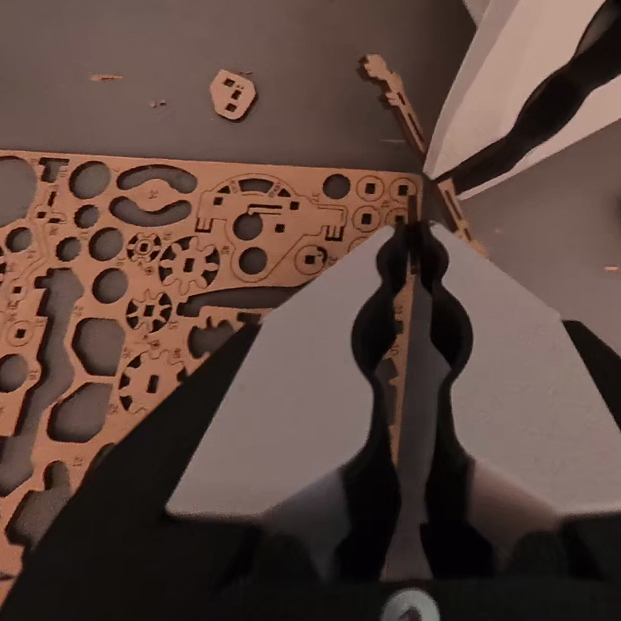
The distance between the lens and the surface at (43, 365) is 0.204 m.
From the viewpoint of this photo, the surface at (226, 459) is 0.077 m away.
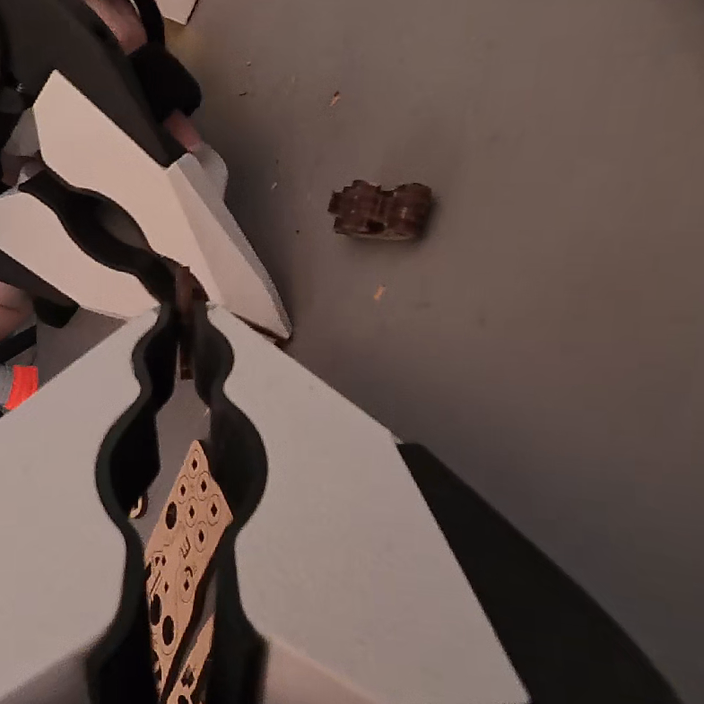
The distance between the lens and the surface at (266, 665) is 0.068 m.
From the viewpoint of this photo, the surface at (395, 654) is 0.071 m away.
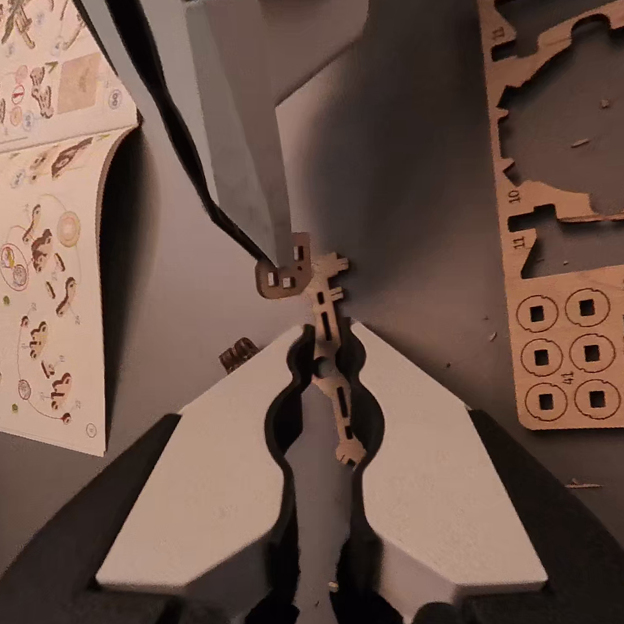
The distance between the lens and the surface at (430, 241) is 0.147 m.
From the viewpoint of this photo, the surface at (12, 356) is 0.230 m away.
